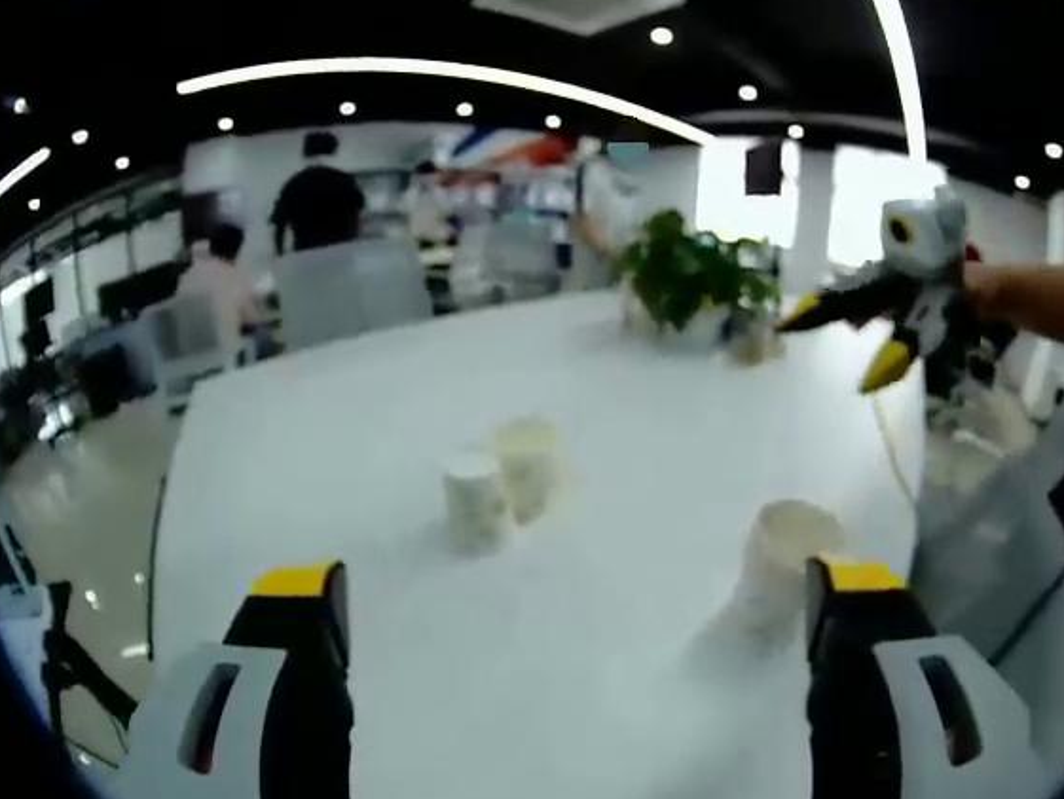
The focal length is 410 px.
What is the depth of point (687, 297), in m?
0.83
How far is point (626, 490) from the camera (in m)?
0.44
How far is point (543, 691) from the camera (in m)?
0.23
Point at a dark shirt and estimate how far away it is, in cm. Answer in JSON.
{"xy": [321, 202], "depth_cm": 178.1}
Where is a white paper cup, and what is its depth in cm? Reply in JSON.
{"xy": [476, 505], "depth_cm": 33.4}
